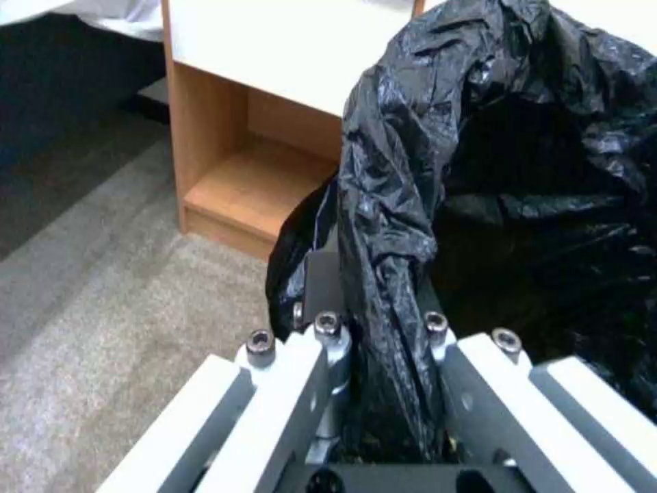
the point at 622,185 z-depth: 0.15 meters
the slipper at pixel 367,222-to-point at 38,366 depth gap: not visible
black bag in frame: 1
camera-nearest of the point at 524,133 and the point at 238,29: the point at 524,133
